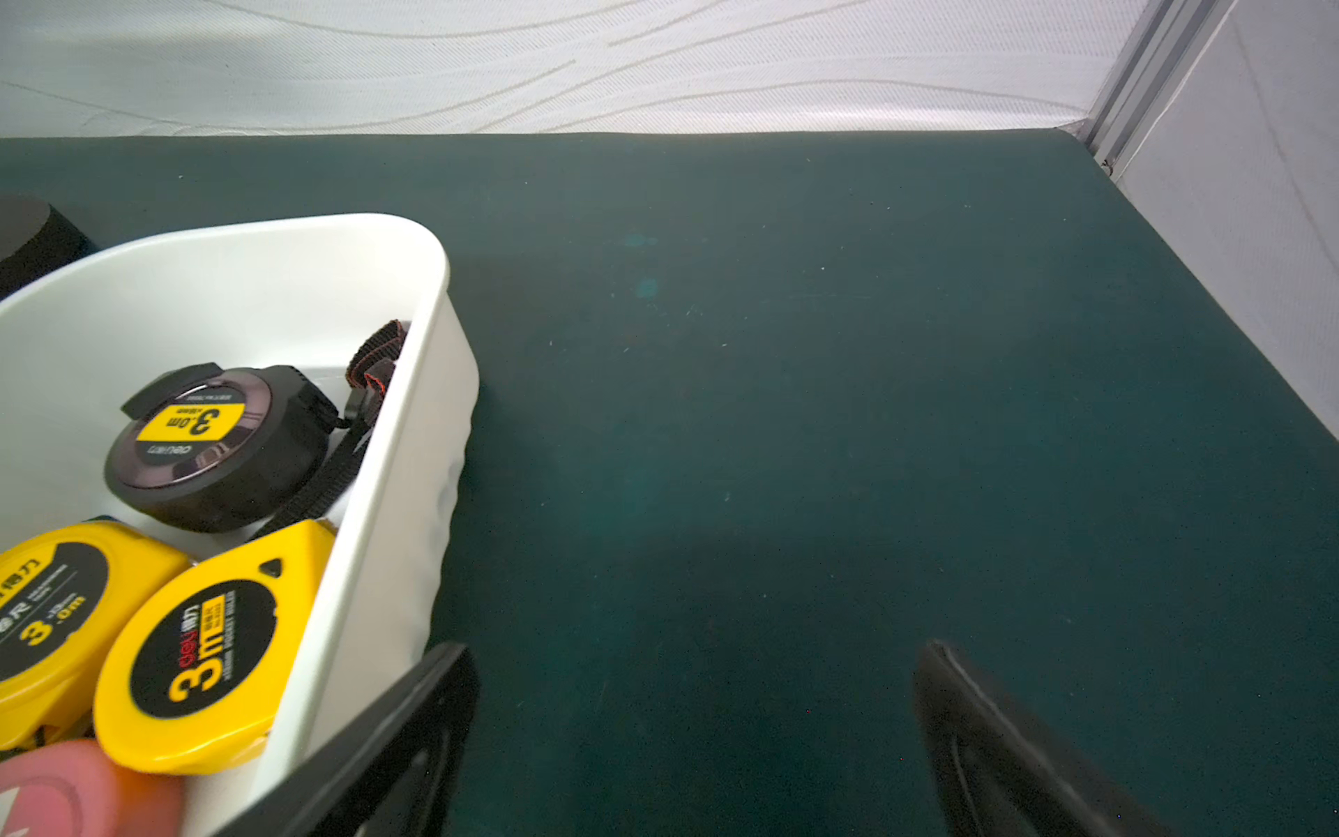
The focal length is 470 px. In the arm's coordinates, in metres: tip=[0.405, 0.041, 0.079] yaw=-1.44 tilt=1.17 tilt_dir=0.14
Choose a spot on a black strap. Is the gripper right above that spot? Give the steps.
Black strap: at (369, 370)
Going straight down, the gripper lands at: (687, 732)
Gap right in the image ≈ -0.139 m
Gap up in the image ≈ 0.123 m
Image right, in the arm's axes = (cos(yaw), sin(yaw)) = (cos(-1.44), sin(-1.44)) = (0.130, -0.991)
Image up, in the arm's axes = (-sin(yaw), cos(yaw)) = (0.991, 0.130)
Move = gap right · image right + gap up · image up = -0.139 · (0.130, -0.991) + 0.123 · (0.991, 0.130) = (0.104, 0.154) m
New position = tip + move = (0.405, 0.041) + (0.104, 0.154) = (0.509, 0.195) m
Distance to move = √(0.104² + 0.154²) = 0.186 m
Lined up (within 0.02 m)? 0.186 ≥ 0.02, so no
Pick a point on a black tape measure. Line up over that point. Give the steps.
Black tape measure: at (216, 455)
Going straight down, the gripper lands at: (687, 732)
Gap right in the image ≈ -0.164 m
Gap up in the image ≈ 0.071 m
Image right, in the arm's axes = (cos(yaw), sin(yaw)) = (cos(-1.44), sin(-1.44)) = (0.130, -0.991)
Image up, in the arm's axes = (-sin(yaw), cos(yaw)) = (0.991, 0.130)
Move = gap right · image right + gap up · image up = -0.164 · (0.130, -0.991) + 0.071 · (0.991, 0.130) = (0.049, 0.172) m
New position = tip + move = (0.405, 0.041) + (0.049, 0.172) = (0.454, 0.213) m
Distance to move = √(0.049² + 0.172²) = 0.179 m
Lined up already (within 0.02 m)? 0.179 ≥ 0.02, so no
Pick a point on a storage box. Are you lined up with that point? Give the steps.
Storage box: at (276, 291)
Going straight down, the gripper lands at: (687, 732)
Gap right in the image ≈ -0.196 m
Gap up in the image ≈ 0.162 m
Image right, in the arm's axes = (cos(yaw), sin(yaw)) = (cos(-1.44), sin(-1.44)) = (0.130, -0.991)
Image up, in the arm's axes = (-sin(yaw), cos(yaw)) = (0.991, 0.130)
Move = gap right · image right + gap up · image up = -0.196 · (0.130, -0.991) + 0.162 · (0.991, 0.130) = (0.135, 0.215) m
New position = tip + move = (0.405, 0.041) + (0.135, 0.215) = (0.540, 0.256) m
Distance to move = √(0.135² + 0.215²) = 0.254 m
Lined up (within 0.02 m)? 0.254 ≥ 0.02, so no
